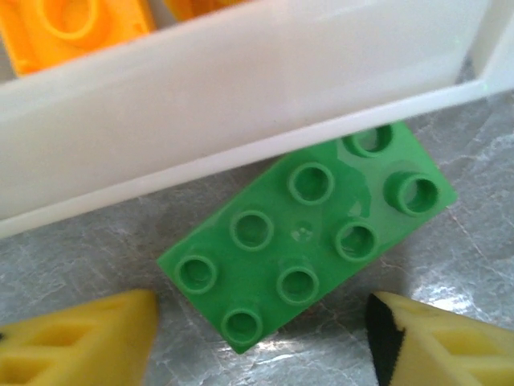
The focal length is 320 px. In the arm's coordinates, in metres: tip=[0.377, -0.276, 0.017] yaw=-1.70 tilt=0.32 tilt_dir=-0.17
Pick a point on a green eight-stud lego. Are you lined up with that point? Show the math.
Green eight-stud lego: pixel (306, 240)
Going straight down, the gripper lands at: (257, 310)
Offset right in the image ≈ 0.012 m
Offset up in the image ≈ 0.026 m
Image right, in the arm's axes = (cos(yaw), sin(yaw)) = (cos(-1.70), sin(-1.70)) = (-0.129, -0.992)
Image up, in the arm's axes = (-sin(yaw), cos(yaw)) = (0.992, -0.129)
Move = offset right × image right + offset up × image up = 0.012 × (-0.129, -0.992) + 0.026 × (0.992, -0.129) = (0.024, -0.015) m
Target = tip + move = (0.377, -0.276) + (0.024, -0.015) = (0.401, -0.291) m
Distance to move = √(0.024² + (-0.015)²) = 0.028 m
Lined up (within 0.02 m)? 0.028 ≥ 0.02, so no
